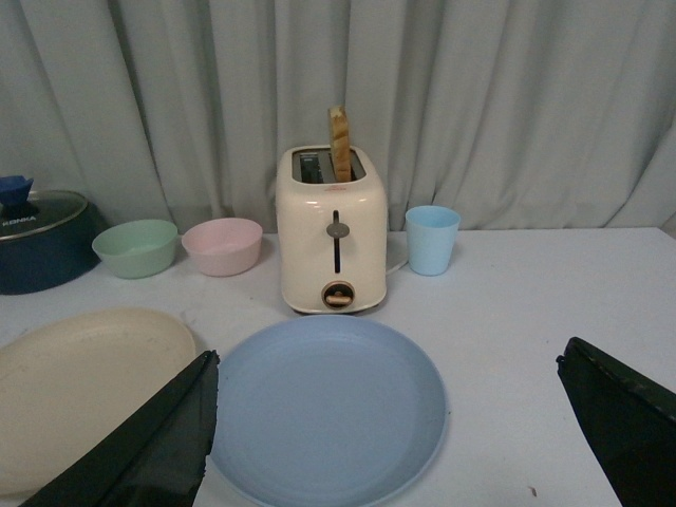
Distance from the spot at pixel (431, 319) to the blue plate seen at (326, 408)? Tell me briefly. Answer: The distance is about 189 mm.
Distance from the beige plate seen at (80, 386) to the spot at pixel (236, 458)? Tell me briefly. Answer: The distance is about 195 mm.
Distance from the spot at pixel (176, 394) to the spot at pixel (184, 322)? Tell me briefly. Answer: The distance is about 464 mm.
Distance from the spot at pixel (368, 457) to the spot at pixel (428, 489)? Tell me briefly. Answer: The distance is about 54 mm.
